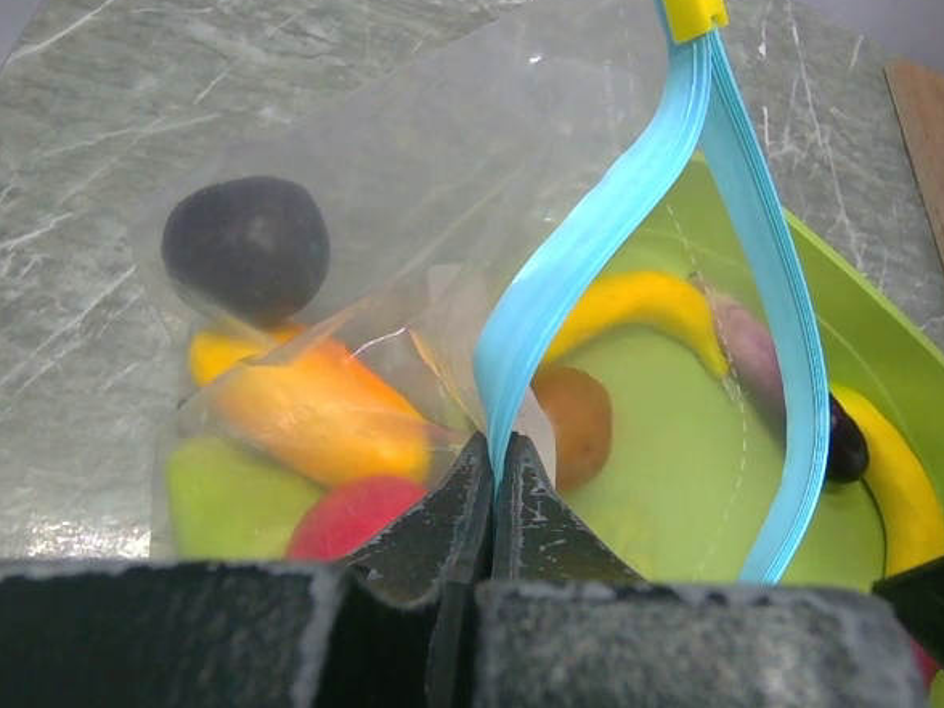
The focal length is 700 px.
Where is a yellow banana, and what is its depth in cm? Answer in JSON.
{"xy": [895, 477], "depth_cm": 45.9}
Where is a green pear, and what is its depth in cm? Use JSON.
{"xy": [241, 501], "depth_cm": 30.4}
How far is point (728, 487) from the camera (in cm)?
44.3
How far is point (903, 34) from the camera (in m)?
0.70
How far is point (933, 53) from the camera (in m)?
0.72
